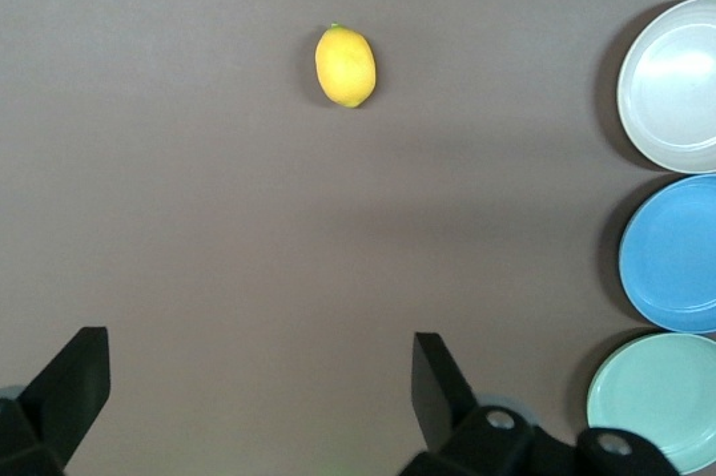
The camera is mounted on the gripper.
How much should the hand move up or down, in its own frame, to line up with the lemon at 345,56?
Go 140 mm up.

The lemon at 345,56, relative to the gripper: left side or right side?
Right, I think.

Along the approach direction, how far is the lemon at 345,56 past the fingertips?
Roughly 393 mm ahead of the tips.

